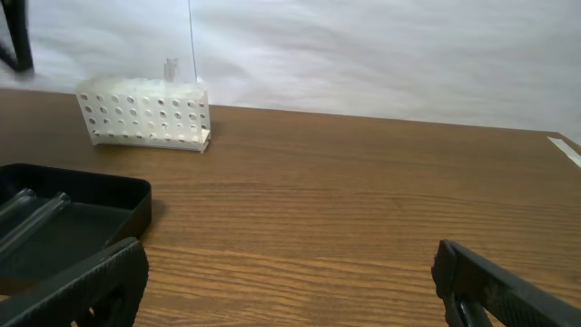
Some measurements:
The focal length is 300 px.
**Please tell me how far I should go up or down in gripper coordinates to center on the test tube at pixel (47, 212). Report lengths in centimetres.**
Down 12.8 centimetres.

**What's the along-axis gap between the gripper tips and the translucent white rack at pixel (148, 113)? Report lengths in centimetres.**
34.9 centimetres.

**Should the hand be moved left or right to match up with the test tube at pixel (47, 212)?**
Left.

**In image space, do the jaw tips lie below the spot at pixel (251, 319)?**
No.

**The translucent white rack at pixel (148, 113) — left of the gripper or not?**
Yes.

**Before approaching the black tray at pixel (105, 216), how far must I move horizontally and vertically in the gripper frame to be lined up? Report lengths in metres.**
Left 0.212 metres and down 0.136 metres.

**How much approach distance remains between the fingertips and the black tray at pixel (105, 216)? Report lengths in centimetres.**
19.1 centimetres.

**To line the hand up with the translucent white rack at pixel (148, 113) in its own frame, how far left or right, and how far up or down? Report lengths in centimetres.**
Left 21.6 centimetres and down 6.6 centimetres.

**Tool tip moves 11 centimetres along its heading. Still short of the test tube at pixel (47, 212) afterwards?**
Yes.

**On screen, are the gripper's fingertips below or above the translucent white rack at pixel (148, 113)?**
Below.

